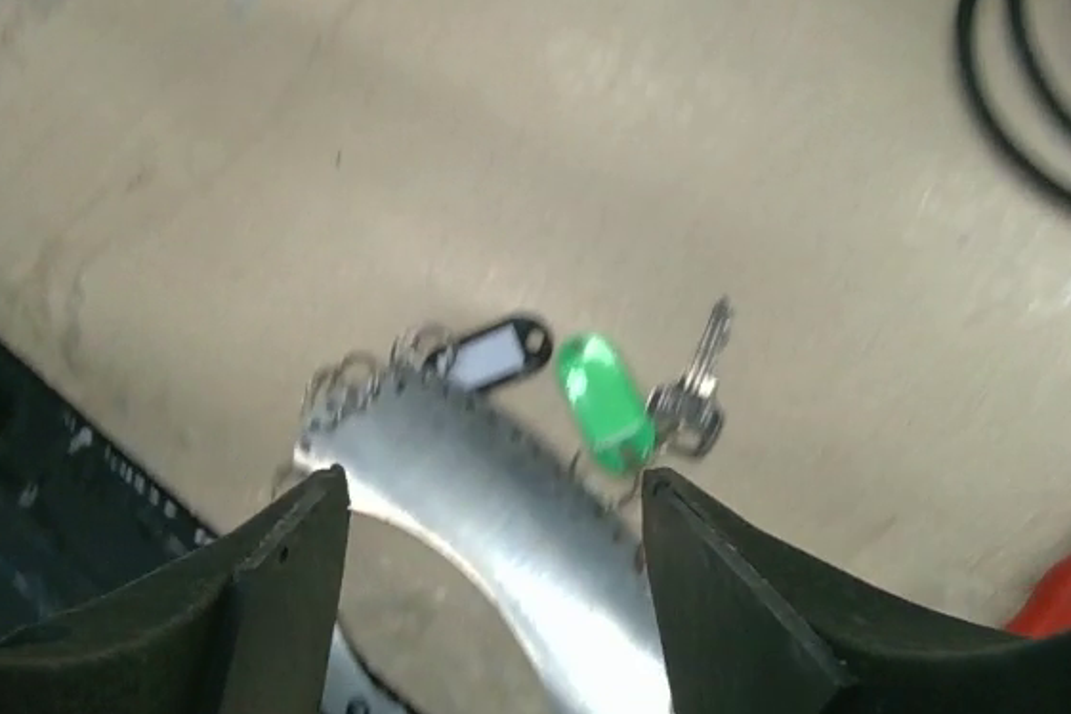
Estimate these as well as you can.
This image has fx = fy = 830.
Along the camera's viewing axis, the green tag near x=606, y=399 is 0.276 m out.
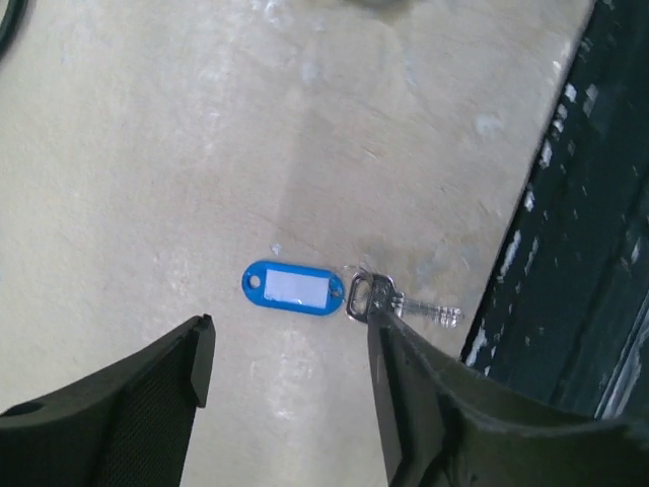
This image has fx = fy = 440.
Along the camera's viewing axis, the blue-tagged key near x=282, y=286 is 0.209 m out.
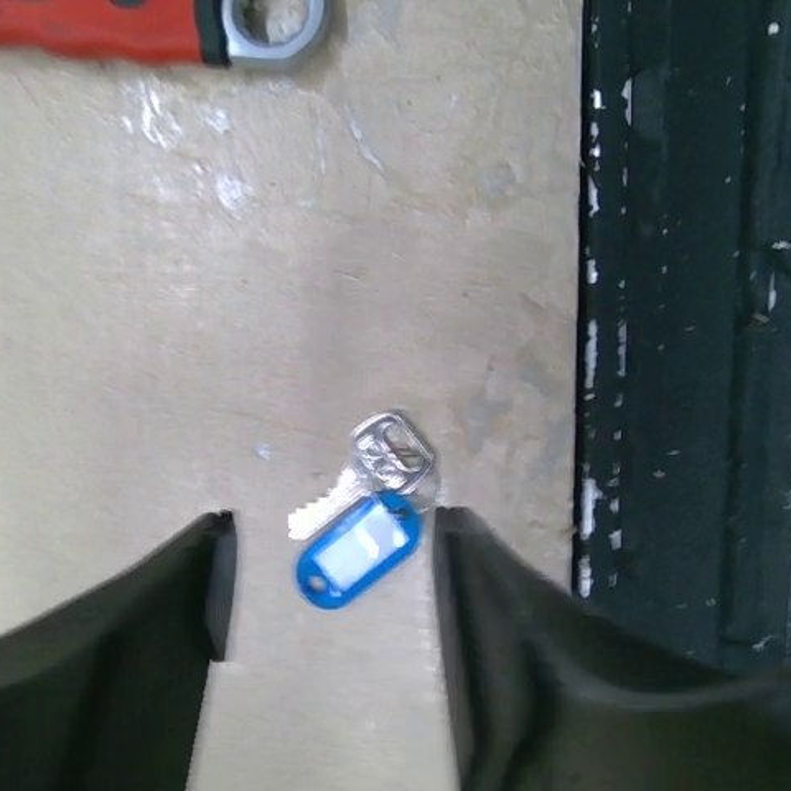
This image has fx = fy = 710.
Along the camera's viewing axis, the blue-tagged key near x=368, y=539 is 0.227 m out.
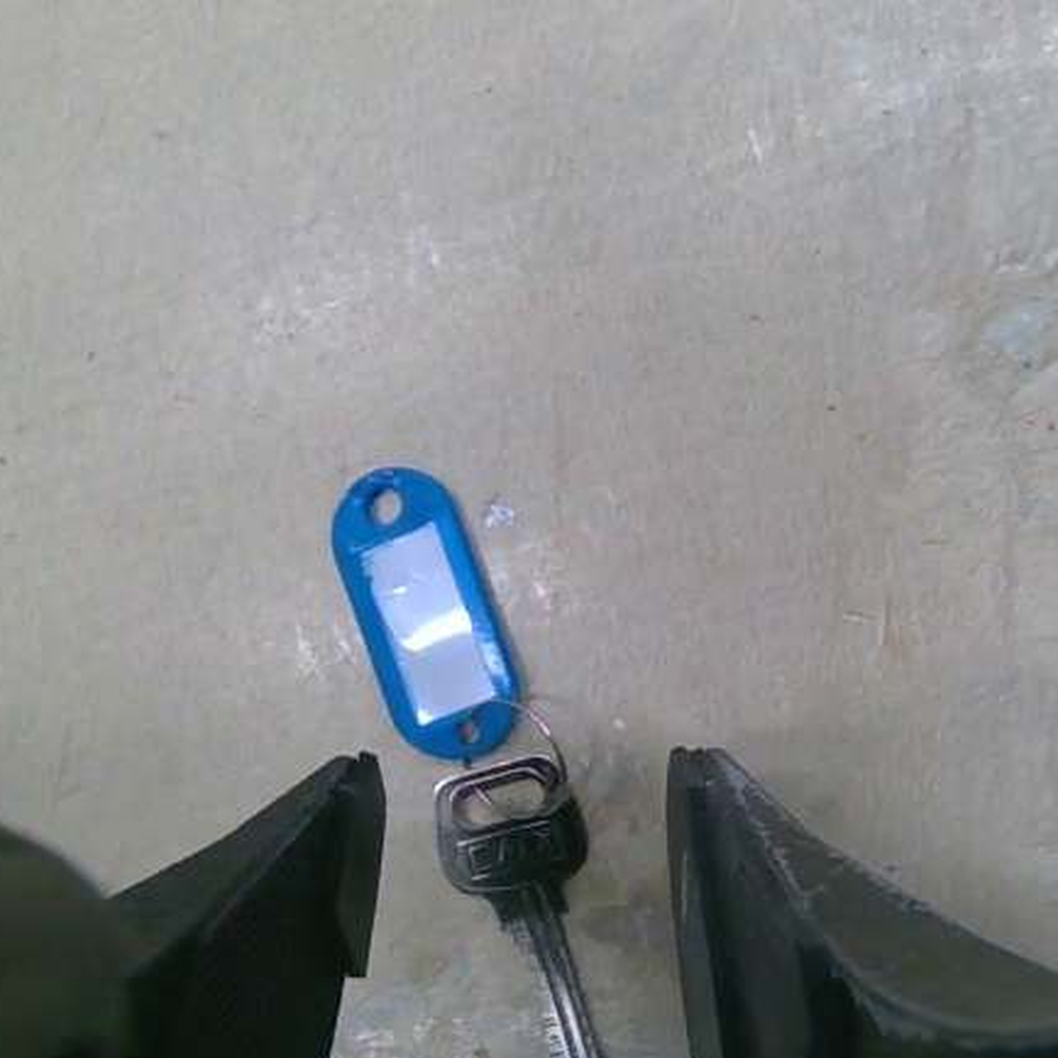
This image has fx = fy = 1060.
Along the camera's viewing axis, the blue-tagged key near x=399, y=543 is 0.173 m out.
